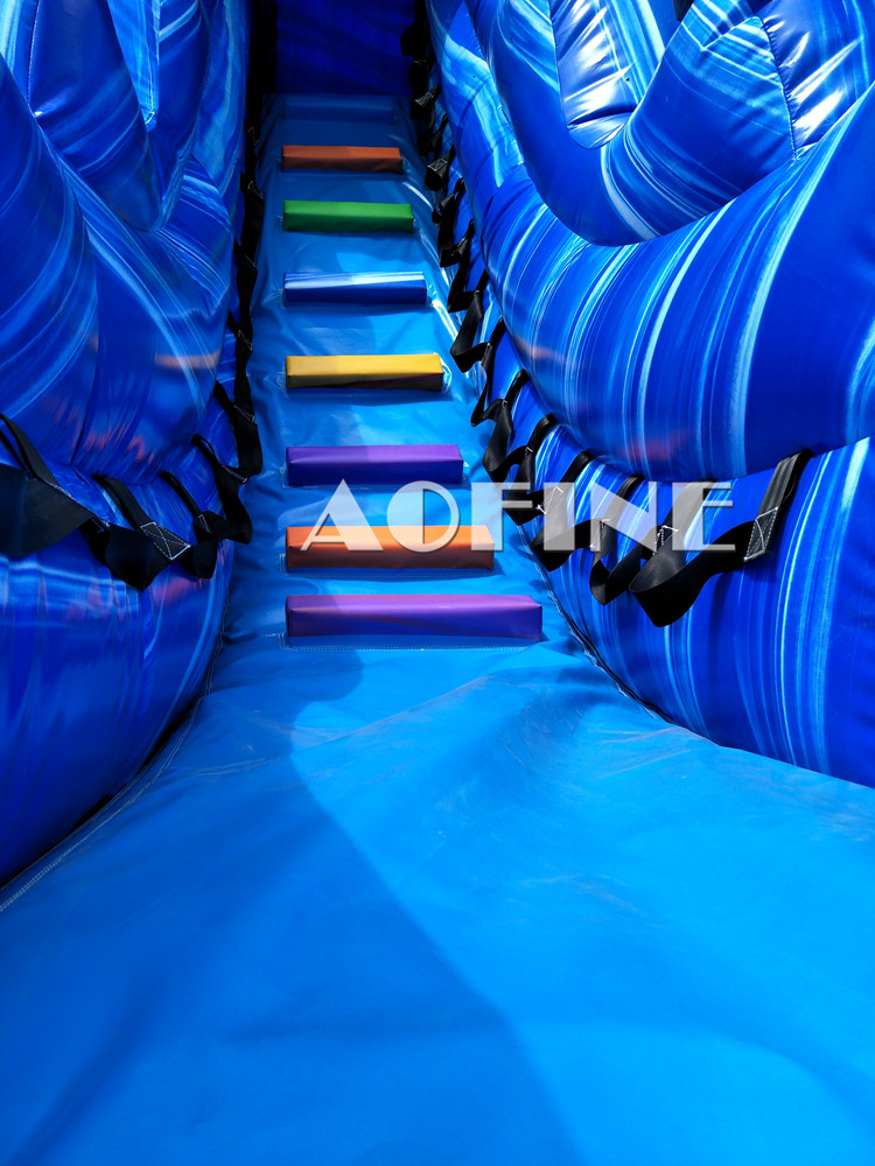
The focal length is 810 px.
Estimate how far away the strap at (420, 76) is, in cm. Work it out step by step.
Endpoints: (421, 58), (417, 98)
Real size ≈ 19.9 cm
Size in the image = √((421 − 417)² + (98 − 58)²) = 40 px
Distance = focal length × real size ÷ size in the image = 810 × 19.9 ÷ 40 = 403.0 cm
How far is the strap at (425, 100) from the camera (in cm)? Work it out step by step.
Endpoints: (435, 84), (420, 120)
Real size ≈ 18.6 cm
Size in the image = √((435 − 420)² + (120 − 84)²) = 39 px
Distance = focal length × real size ÷ size in the image = 810 × 18.6 ÷ 39 = 386.3 cm
